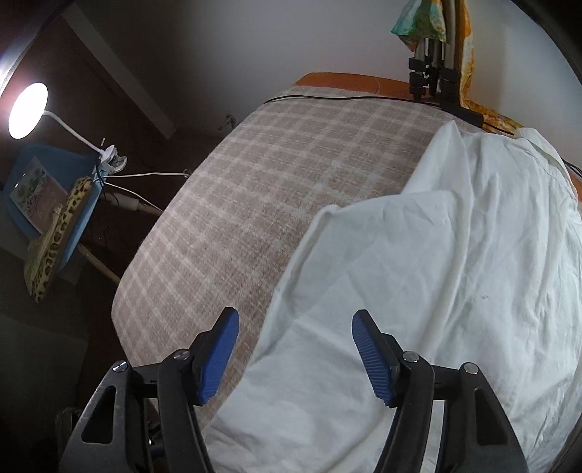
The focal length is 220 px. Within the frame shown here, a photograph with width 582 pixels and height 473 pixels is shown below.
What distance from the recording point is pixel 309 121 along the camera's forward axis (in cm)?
29.4

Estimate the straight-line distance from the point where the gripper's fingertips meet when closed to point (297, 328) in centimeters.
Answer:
5.9

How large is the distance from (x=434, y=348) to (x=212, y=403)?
0.667 ft

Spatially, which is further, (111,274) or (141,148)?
(141,148)

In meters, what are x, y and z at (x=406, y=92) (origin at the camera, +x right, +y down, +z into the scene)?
(0.194, -0.265, 0.267)

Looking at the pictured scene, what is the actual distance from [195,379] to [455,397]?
95 millimetres

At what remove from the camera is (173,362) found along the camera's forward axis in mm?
69

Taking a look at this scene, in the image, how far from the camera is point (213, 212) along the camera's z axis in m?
0.273

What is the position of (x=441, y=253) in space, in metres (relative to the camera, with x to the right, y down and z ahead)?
(0.126, 0.001, 0.158)

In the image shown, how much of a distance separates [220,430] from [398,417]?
193 mm

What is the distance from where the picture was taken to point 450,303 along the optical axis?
141 millimetres

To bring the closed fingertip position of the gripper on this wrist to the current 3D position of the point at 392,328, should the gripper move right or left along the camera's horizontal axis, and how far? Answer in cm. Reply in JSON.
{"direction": "right", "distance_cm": 7.6}

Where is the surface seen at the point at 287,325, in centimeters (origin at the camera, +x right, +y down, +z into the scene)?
(-0.3, 6.3, 18.5)

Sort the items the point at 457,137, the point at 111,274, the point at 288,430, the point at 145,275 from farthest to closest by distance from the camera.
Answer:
the point at 111,274 > the point at 145,275 > the point at 457,137 > the point at 288,430

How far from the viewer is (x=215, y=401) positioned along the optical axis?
17.3 cm

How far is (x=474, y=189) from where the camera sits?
0.172 metres

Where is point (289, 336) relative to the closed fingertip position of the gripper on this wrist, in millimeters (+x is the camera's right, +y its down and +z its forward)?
(-2, 34, 51)

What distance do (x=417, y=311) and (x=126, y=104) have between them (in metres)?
1.545

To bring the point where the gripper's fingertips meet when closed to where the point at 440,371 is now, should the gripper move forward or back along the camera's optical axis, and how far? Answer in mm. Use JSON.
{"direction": "back", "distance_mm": 64}

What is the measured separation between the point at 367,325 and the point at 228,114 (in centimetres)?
95.3

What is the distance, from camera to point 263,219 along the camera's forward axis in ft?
0.788

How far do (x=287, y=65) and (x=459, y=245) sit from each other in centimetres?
54.4

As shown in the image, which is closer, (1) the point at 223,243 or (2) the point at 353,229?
(2) the point at 353,229

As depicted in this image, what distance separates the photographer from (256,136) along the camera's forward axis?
31.7cm

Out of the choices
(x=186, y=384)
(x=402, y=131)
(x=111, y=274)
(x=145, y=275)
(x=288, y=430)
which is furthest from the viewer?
(x=111, y=274)

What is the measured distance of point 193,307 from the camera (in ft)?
0.734

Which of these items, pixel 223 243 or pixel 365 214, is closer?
pixel 365 214
